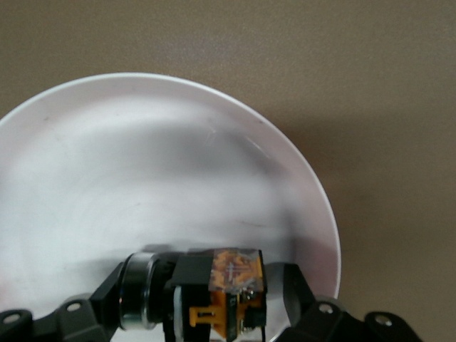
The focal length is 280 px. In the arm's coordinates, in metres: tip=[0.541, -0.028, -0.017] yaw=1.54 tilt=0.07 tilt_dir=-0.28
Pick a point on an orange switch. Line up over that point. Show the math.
Orange switch: pixel (231, 288)
Where the gripper would land: (211, 272)
Error right in the picture ≈ 0.012 m
Error up in the picture ≈ 0.020 m, ignoring height (the point only appears below the landing spot because of the viewpoint)
Picture right, in the arm's axes = (cos(yaw), sin(yaw)) = (cos(1.54), sin(1.54)) = (0.031, 1.000)
Picture up, in the arm's axes = (-sin(yaw), cos(yaw)) = (-1.000, 0.031)
Move = error right × picture right + error up × picture up = 0.012 × (0.031, 1.000) + 0.020 × (-1.000, 0.031) = (-0.020, 0.013) m
Target = tip + move = (0.541, -0.028) + (-0.020, 0.013) = (0.521, -0.015) m
Length of the move = √((-0.020)² + 0.013²) = 0.024 m
Lined up to begin with (within 0.02 m)? 0.024 ≥ 0.02, so no
